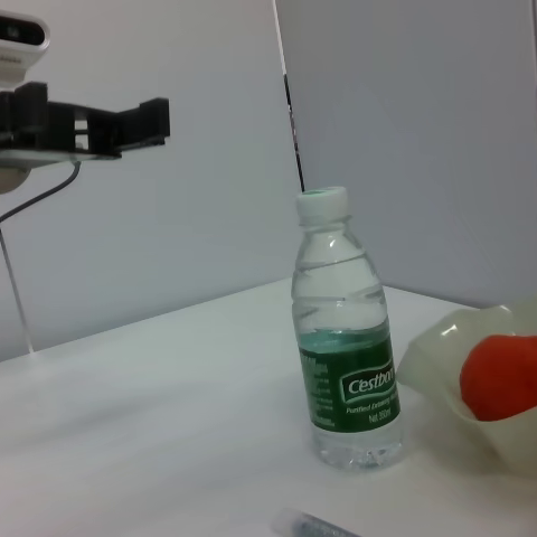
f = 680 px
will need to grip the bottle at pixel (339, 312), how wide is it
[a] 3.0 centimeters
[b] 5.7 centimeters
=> [b] 5.7 centimeters
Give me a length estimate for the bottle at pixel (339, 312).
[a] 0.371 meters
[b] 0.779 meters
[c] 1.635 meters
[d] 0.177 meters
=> [d] 0.177 meters
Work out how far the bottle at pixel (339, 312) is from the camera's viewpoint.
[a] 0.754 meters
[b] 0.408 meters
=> [b] 0.408 meters
